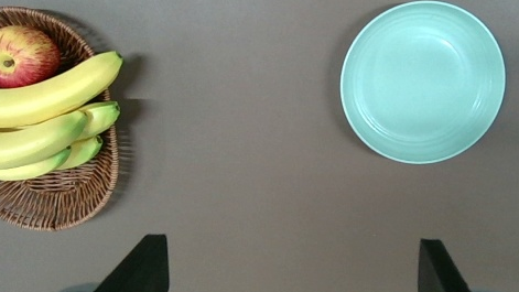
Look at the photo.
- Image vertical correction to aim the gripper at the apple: Up
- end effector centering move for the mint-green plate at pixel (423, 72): Right 13.8 cm and up 6.6 cm
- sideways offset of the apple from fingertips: Left 32.0 cm
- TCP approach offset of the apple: 30.4 cm
